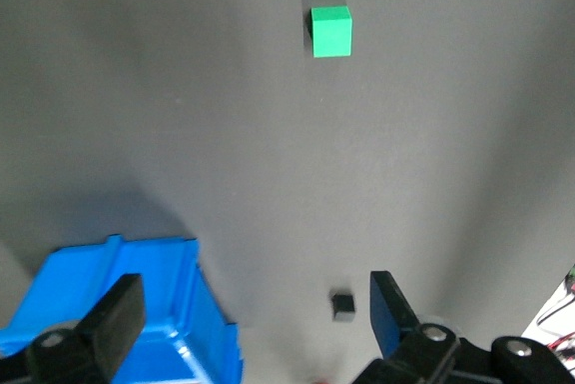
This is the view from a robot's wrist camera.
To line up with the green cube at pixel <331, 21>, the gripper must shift right.
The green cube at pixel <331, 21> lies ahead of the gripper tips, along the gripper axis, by 0.20 m.
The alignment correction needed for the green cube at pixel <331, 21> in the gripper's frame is 0.05 m to the right and 0.16 m up.
